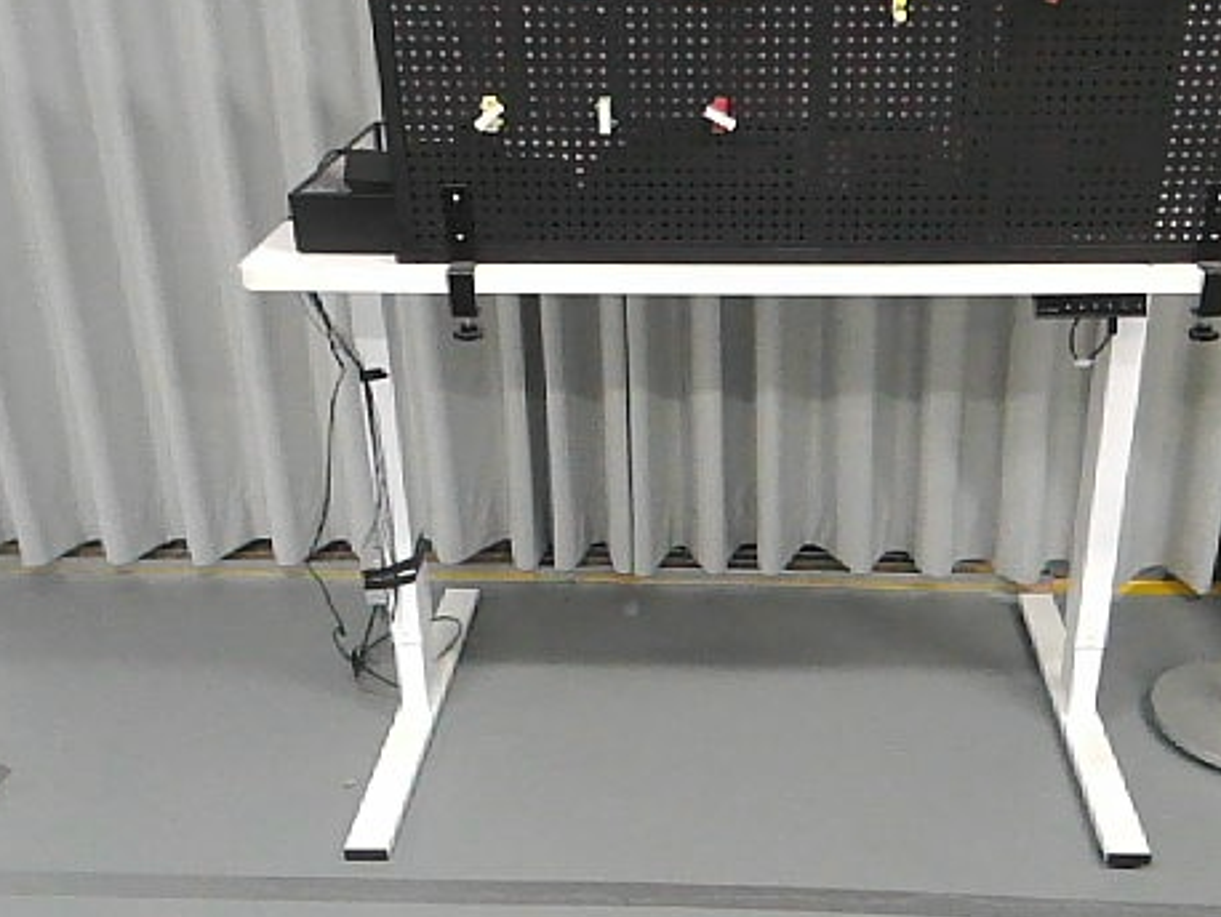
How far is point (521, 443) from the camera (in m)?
2.363
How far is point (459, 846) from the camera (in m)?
1.877
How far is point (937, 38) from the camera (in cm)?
141.2
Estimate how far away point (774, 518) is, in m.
2.405
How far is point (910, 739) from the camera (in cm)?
208.3
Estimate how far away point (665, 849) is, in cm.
186.4
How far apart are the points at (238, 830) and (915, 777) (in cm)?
100.1
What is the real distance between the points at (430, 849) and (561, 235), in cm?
92.6
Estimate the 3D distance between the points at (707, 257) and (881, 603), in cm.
112.9
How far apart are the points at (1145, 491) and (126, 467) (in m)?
1.901
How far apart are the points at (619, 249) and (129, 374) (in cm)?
134.7
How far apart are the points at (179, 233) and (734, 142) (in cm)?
130.8
